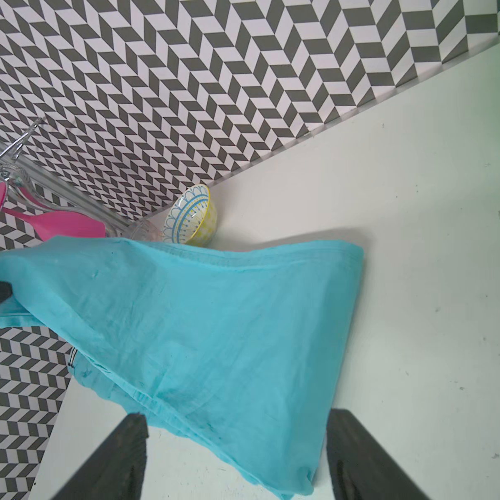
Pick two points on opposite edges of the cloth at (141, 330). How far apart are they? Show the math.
Real span ≈ 38.0 cm
Opposite edges: (5, 300), (338, 375)
Span in the image = sqrt((338 - 5)^2 + (375 - 300)^2) = 341 px
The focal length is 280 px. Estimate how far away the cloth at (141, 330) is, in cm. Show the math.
Depth = focal length * real span / span in the image = 280 * 38.0 / 341 = 31.2 cm
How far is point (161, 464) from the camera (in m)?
0.35
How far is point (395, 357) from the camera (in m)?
0.23
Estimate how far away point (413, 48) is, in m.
0.32
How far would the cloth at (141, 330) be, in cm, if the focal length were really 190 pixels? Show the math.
Depth = focal length * real span / span in the image = 190 * 38.0 / 341 = 21.2 cm
